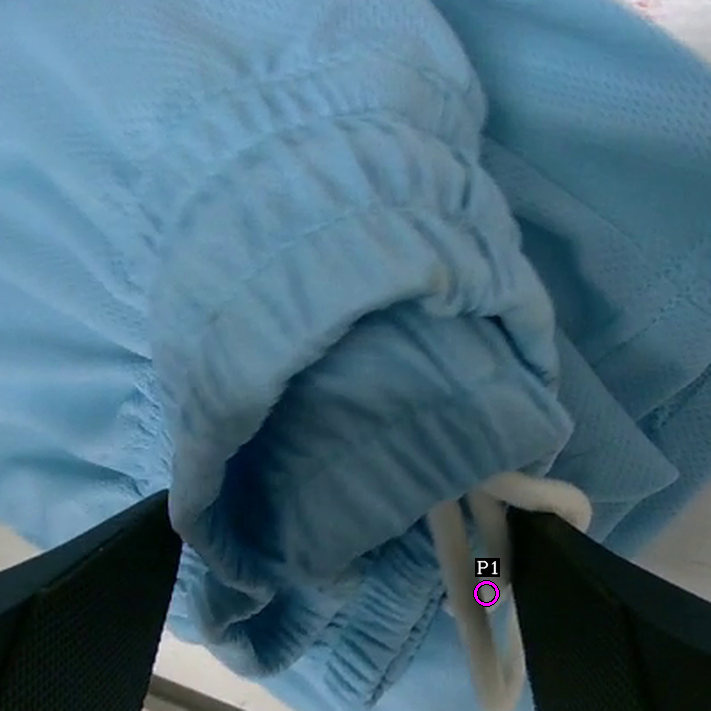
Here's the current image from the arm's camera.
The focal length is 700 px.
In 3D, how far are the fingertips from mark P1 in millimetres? 36
